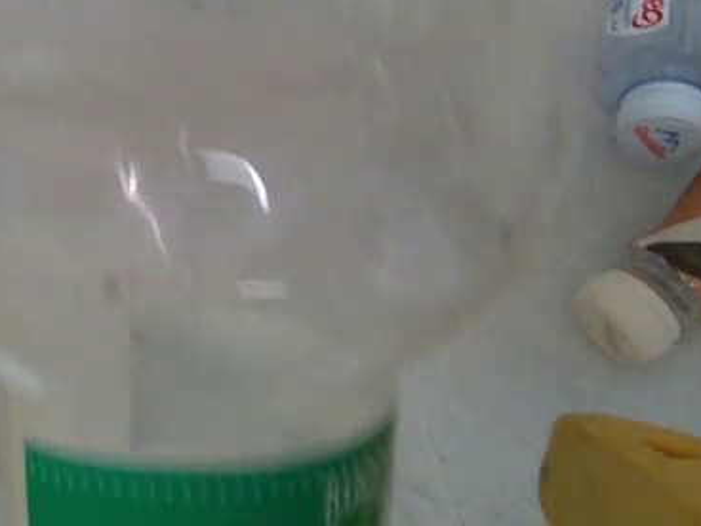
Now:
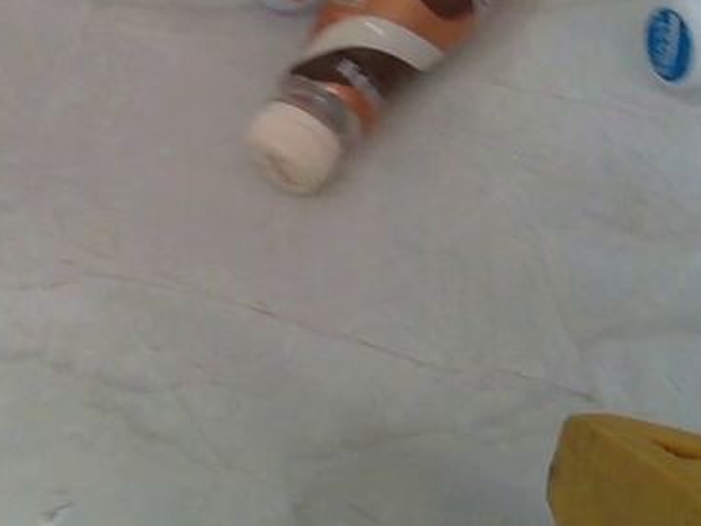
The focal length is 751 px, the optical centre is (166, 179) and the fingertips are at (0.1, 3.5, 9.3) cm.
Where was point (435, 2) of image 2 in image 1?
out of view
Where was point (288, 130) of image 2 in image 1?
[634, 307]
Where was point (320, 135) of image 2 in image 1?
[666, 322]
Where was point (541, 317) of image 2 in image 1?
out of view
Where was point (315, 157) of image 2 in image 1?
[653, 338]
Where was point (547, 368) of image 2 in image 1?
out of view
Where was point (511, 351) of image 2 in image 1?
out of view
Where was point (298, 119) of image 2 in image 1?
[648, 300]
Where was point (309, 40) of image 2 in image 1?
[673, 220]
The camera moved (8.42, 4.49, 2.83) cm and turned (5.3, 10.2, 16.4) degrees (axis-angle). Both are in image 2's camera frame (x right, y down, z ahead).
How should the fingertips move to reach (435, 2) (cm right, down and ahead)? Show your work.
Match in image 1: out of view, so can't triangulate
Depth by eye ≈ 25.9 cm
Right of the camera = (x - centre x) * depth / focal length = (435 - 166) * 25.9 / 751 = 9.3 cm
Down from the camera = (y - centre y) * depth / focal length = (2 - 179) * 25.9 / 751 = -6.1 cm
Offset = (right, down, depth) - fingertips = (9.3, -6.1, 25.9) - (0.1, 3.5, 9.3) = (9.2, -9.6, 16.6) cm
Between the fingers? no
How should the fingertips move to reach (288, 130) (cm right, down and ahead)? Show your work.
Match in image 1: (634, 307)
Lens distortion: small
Without the rotation = (634, 307) rotated by (-5.3, -10.2, -16.4) degrees = (495, 254)
Disparity in x = 495 - 288 = 207 px
Pixels from centre = 495 - 166 = 329 px
Depth = (focal length * move right - pixels from centre * move ahead) / disparity = (751 * 8.42 - 329 * 2.83) / 207 = (6323.42 - 931.07) / 207 = 5392.35 / 207 = 26.1 cm
Right of the camera = (x - centre x) * depth / focal length = (288 - 166) * 26.1 / 751 = 4.2 cm
Down from the camera = (y - centre y) * depth / focal length = (130 - 179) * 26.1 / 751 = -1.7 cm
Offset = (right, down, depth) - fingertips = (4.2, -1.7, 26.1) - (0.1, 3.5, 9.3) = (4.1, -5.2, 16.8) cm
Between the fingers? no
